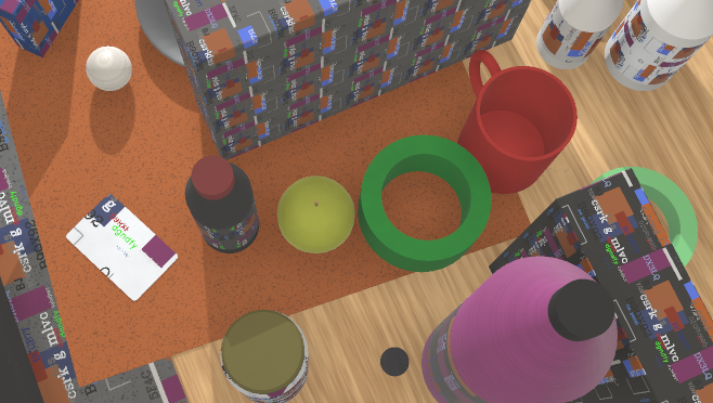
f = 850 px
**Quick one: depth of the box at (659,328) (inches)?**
20.8 inches

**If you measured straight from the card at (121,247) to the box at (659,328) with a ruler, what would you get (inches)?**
17.6 inches

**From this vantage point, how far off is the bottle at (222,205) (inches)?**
24.9 inches

